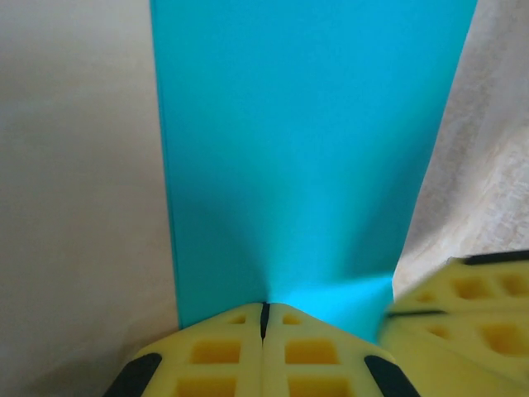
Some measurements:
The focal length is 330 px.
The paper located at [314, 149] within 0.03m of the fingers' ends? Return a boolean.
Answer: false
